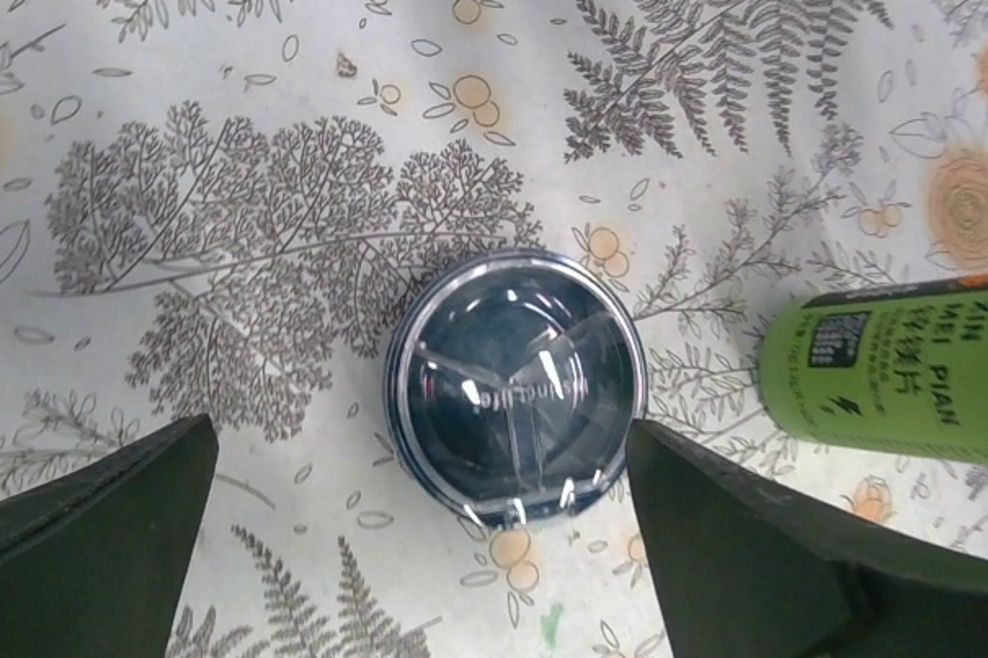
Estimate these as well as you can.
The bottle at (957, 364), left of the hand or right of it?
Pretty sure it's right.

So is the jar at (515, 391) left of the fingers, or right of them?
Hmm, right.

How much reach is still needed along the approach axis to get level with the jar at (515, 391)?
3.3 cm along the approach axis.

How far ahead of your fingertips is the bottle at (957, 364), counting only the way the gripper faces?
2.1 cm forward.

